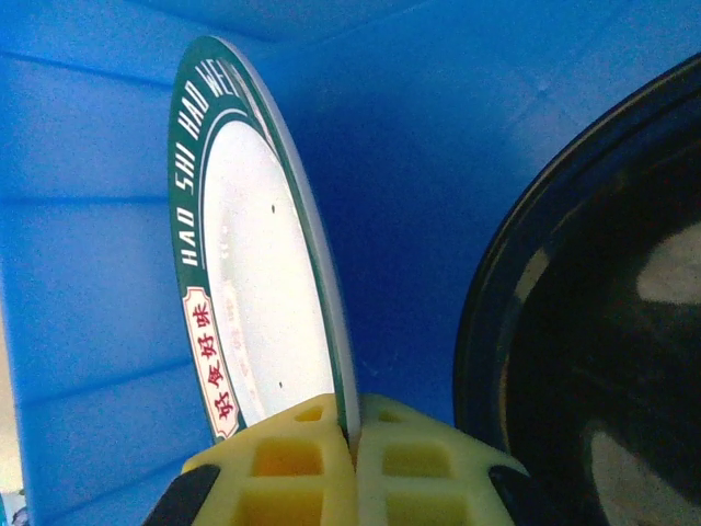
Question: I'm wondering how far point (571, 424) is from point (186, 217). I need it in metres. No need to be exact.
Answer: 0.17 metres

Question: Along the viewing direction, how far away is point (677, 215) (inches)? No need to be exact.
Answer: 3 inches

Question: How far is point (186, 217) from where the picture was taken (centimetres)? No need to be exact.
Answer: 20 centimetres

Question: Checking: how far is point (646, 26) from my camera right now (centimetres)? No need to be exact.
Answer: 9 centimetres

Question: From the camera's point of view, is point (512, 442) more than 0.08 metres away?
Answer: yes

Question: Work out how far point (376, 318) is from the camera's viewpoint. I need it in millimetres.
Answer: 156 millimetres

